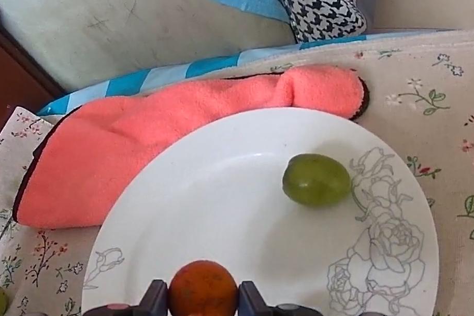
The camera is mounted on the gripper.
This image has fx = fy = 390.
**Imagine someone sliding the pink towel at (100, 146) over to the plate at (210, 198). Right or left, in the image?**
right

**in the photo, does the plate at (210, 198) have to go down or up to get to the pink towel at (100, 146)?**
up

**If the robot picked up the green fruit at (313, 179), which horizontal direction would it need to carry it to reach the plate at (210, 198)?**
left

